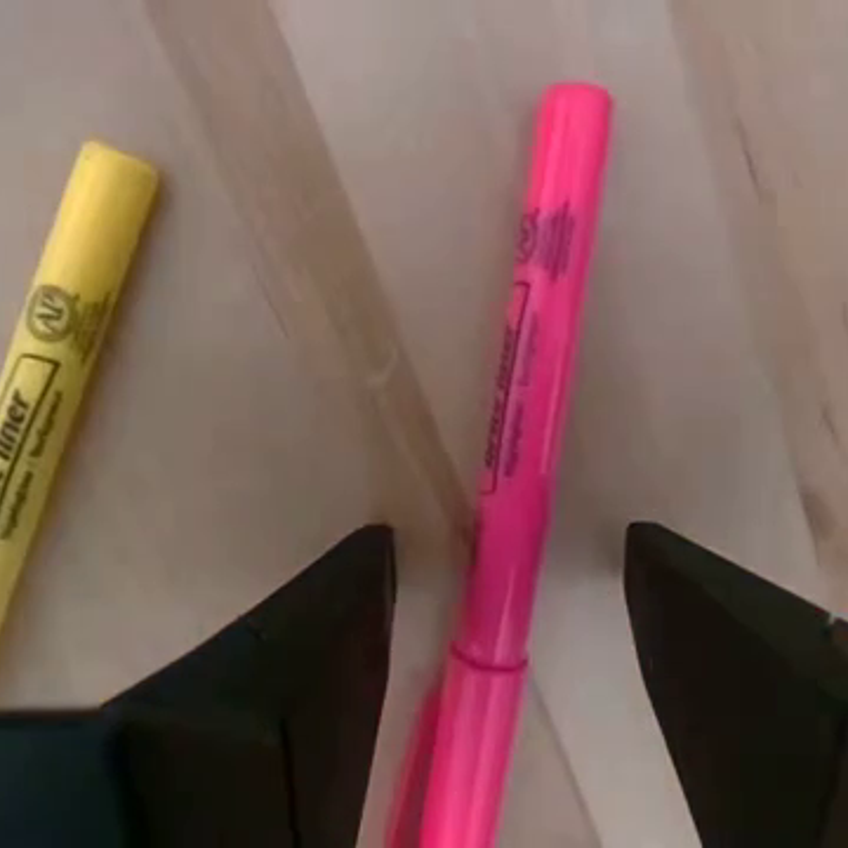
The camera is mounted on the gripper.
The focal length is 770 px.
1. When adding a border on one side to centre the yellow marker at (15, 448), which side gets the border, left or right? Return JSON.
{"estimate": "left"}
2. Shifting the gripper to the camera's left: is that moving closer to the yellow marker at (15, 448)? Return JSON.
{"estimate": "yes"}
